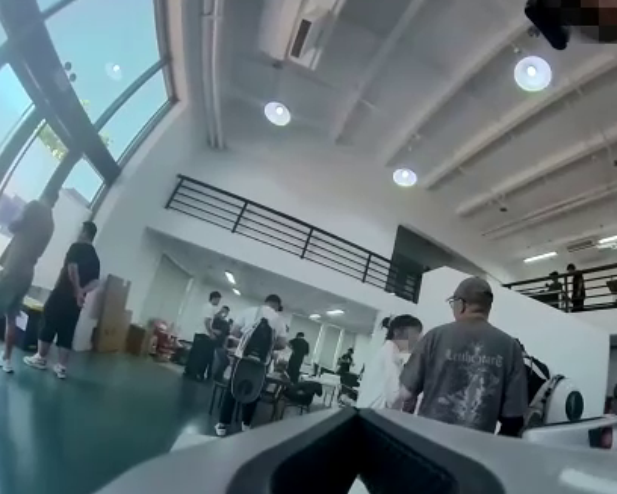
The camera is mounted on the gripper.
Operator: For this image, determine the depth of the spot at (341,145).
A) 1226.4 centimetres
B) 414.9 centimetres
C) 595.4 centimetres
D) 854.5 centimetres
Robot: C
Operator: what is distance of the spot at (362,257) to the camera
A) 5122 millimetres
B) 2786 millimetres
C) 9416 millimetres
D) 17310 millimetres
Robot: A
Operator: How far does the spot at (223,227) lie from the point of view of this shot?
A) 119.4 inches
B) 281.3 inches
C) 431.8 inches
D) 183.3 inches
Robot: D
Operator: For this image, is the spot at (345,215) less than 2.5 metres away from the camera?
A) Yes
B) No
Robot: B
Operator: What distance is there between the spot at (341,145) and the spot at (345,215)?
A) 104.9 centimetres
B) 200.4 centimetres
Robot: B
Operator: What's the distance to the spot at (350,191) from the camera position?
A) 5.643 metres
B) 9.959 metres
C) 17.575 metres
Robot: A
